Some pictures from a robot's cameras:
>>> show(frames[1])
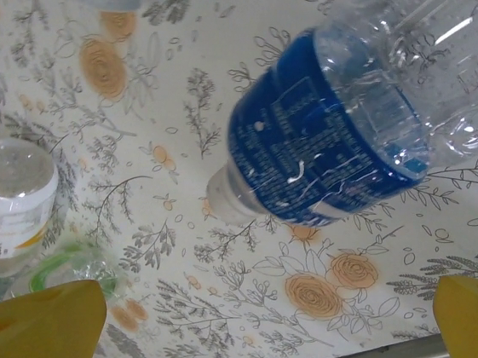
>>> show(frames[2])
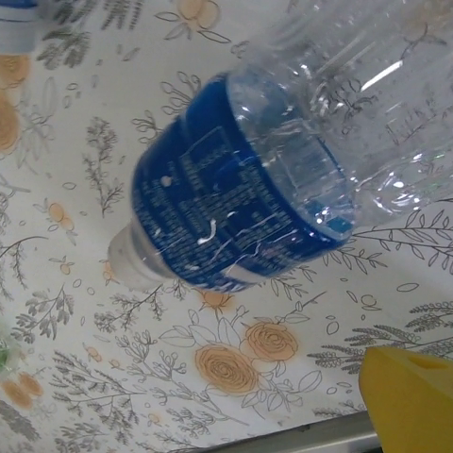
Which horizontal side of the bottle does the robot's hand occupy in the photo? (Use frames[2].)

left

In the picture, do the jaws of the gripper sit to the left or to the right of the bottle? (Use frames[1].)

left

